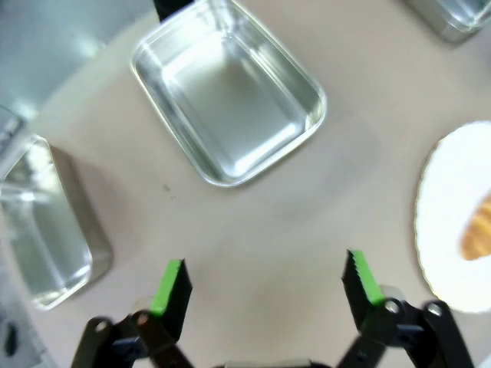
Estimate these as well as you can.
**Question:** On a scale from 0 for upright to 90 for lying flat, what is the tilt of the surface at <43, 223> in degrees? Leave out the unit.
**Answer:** 87

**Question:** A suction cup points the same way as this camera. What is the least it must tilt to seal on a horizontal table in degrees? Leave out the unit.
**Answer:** 10

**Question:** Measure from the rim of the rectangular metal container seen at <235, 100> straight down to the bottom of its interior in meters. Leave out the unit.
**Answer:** 0.053

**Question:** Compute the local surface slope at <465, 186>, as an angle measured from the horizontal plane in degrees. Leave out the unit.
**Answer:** 3

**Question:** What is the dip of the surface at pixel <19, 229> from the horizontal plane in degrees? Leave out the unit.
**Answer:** 85

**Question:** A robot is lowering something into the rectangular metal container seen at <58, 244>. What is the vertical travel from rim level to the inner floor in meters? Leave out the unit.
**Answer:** 0.050

